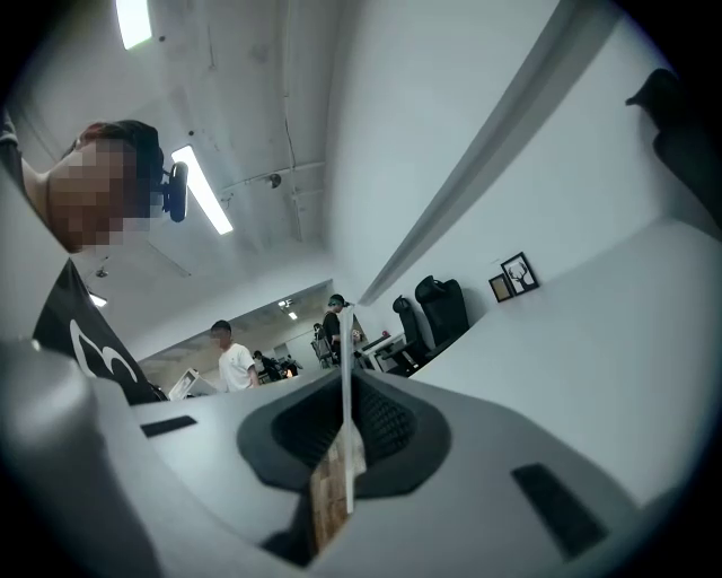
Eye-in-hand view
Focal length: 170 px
Q1. Where along the depth axis is pixel (243, 334), counting from the camera?
A1. 366 cm

Q2. Where along the depth axis is pixel (380, 321), counting from the camera?
A2. 261 cm

Q3. Where along the depth axis is pixel (510, 229), counting from the camera?
A3. 65 cm

Q4. Where along the depth axis is pixel (382, 317), counting from the camera?
A4. 248 cm

